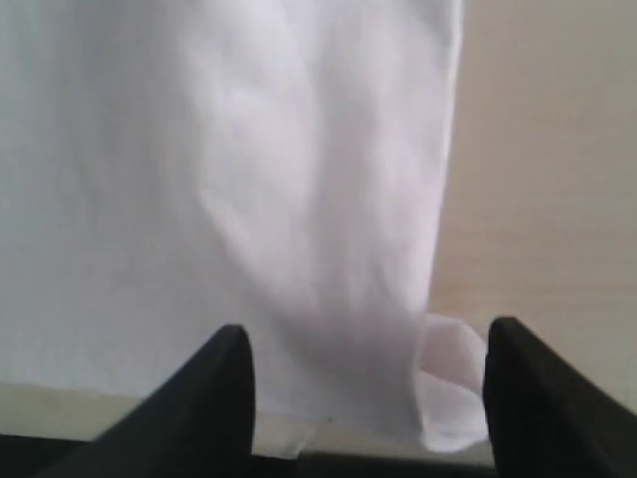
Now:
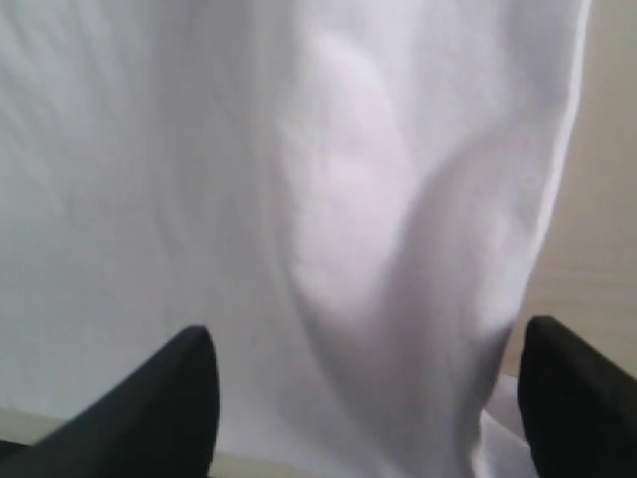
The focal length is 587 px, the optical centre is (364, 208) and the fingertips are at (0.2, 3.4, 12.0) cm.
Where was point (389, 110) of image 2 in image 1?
[292, 46]
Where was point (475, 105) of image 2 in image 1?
[370, 41]
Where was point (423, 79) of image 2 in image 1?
[322, 14]
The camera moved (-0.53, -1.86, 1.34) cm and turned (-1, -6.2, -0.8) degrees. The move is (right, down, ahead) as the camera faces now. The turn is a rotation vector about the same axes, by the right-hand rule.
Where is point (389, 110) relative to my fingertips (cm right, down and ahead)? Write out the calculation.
Same point in image 1: (292, 46)
Lens distortion: small
Without the rotation = (292, 46) rotated by (1, 6.2, 0.8) degrees = (358, 36)
Shift in y = 36 - 110 = -74 px
Pixels from centre = 36 - 208 = -172 px
Depth = (focal length * move down - pixels from centre * move ahead) / shift = (587 * (-1.86) - (-172) * 1.34) / (-74) = (-1091.82 - (-230.48)) / (-74) = -861.34 / (-74) = 11.6 cm
Right of the camera = (x - centre x) * depth / focal length = (389 - 364) * 11.6 / 587 = 0.5 cm
Down from the camera = (y - centre y) * depth / focal length = (110 - 208) * 11.6 / 587 = -1.9 cm
Offset = (right, down, depth) - fingertips = (0.5, -1.9, 11.6) - (0.2, 3.4, 12.0) = (0.3, -5.3, -0.4) cm
Is that point where the fingertips would close? no
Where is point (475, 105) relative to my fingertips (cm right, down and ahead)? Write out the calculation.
Same point in image 1: (370, 41)
Lens distortion: small
Without the rotation = (370, 41) rotated by (1, 6.2, 0.8) degrees = (436, 29)
Shift in y = 29 - 105 = -76 px
Pixels from centre = 29 - 208 = -179 px
Depth = (focal length * move down - pixels from centre * move ahead) / shift = (587 * (-1.86) - (-179) * 1.34) / (-76) = (-1091.82 - (-239.86)) / (-76) = -851.96 / (-76) = 11.2 cm
Right of the camera = (x - centre x) * depth / focal length = (475 - 364) * 11.2 / 587 = 2.1 cm
Down from the camera = (y - centre y) * depth / focal length = (105 - 208) * 11.2 / 587 = -2.0 cm
Offset = (right, down, depth) - fingertips = (2.1, -2.0, 11.2) - (0.2, 3.4, 12.0) = (1.9, -5.4, -0.8) cm
Is that point where the fingertips would close? no
